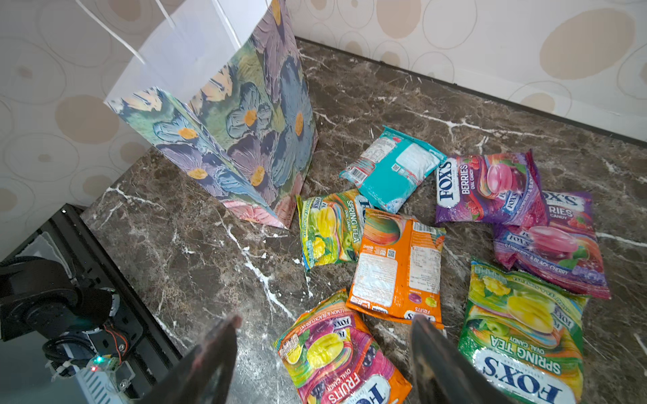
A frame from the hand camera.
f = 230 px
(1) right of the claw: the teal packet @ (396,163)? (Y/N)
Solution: Y
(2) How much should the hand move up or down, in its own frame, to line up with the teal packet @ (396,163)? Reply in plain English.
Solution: It's 0.041 meters down in the gripper's frame.
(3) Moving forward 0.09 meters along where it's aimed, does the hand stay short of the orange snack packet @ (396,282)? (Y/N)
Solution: Y
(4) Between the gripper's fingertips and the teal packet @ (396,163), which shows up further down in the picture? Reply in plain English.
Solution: In the picture, the gripper's fingertips appear further down.
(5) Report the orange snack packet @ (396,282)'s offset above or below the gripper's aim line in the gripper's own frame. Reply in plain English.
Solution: Move 0.156 meters down.
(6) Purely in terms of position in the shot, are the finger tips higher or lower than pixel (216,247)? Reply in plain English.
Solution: In the shot, the finger tips appear lower than pixel (216,247).
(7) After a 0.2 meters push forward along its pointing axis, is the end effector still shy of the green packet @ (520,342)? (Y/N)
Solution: N
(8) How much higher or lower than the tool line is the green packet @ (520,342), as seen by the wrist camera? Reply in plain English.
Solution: It's 0.184 meters down.
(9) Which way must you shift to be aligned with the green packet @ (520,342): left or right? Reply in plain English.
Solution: Confirmed: right.
